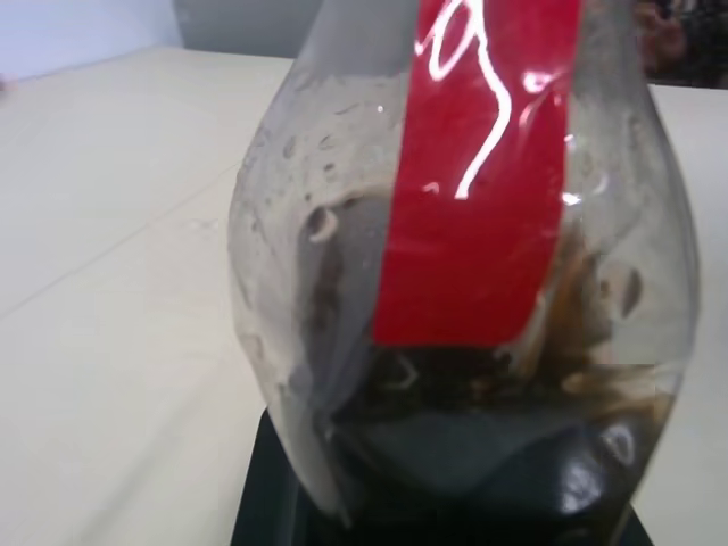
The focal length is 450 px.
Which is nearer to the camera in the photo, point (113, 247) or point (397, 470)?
point (397, 470)

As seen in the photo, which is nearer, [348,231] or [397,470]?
[397,470]

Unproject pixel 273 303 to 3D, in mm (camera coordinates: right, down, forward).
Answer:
(-24, 7, 120)

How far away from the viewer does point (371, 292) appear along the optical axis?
122 millimetres

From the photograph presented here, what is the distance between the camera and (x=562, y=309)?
126 mm

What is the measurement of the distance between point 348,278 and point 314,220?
1.19 inches

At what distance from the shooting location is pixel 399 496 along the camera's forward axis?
0.065m

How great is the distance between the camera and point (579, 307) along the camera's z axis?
0.418 feet

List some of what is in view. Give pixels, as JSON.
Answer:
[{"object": "red strip", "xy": [478, 170]}]

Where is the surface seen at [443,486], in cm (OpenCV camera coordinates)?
(1.2, 3.1, 6.5)

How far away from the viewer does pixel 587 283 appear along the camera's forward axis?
0.439 feet

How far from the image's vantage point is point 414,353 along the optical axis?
3.98 inches

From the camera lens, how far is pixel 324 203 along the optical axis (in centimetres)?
15.3

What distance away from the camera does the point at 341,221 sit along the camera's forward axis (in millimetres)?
145

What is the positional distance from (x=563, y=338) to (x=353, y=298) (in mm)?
58

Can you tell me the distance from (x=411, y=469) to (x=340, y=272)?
2.67 inches

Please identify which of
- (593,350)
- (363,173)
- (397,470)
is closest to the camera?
(397,470)
